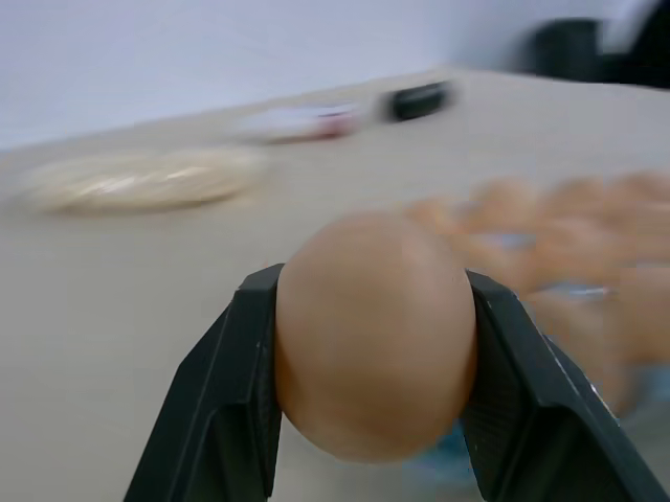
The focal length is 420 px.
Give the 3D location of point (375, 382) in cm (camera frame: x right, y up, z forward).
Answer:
(0.6, -2.1, 6.5)

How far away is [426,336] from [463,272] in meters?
0.018

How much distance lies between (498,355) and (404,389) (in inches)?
0.61

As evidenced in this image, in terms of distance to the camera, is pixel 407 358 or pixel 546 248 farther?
pixel 546 248

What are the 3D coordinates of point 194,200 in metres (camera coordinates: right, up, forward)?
(-0.111, 0.042, 0.326)

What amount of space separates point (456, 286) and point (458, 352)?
0.012 meters

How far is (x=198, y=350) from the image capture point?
0.065m

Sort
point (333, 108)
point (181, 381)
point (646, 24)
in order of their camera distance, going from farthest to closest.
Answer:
point (646, 24) > point (333, 108) > point (181, 381)

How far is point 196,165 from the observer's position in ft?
1.106

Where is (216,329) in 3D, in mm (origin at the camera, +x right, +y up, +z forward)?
(-19, -13, 67)

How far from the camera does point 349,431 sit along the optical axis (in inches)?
2.65

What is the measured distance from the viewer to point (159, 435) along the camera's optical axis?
58 millimetres

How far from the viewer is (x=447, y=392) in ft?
0.220

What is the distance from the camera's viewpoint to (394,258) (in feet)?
0.230

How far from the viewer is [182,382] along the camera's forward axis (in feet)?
0.203

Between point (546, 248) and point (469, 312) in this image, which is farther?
point (546, 248)

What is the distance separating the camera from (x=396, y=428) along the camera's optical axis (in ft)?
0.216

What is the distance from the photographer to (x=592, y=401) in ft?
0.201

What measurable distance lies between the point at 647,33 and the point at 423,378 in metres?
1.156

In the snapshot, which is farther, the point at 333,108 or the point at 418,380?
the point at 333,108

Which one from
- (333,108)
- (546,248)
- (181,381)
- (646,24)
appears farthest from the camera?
(646,24)

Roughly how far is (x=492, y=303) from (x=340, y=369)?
29 millimetres
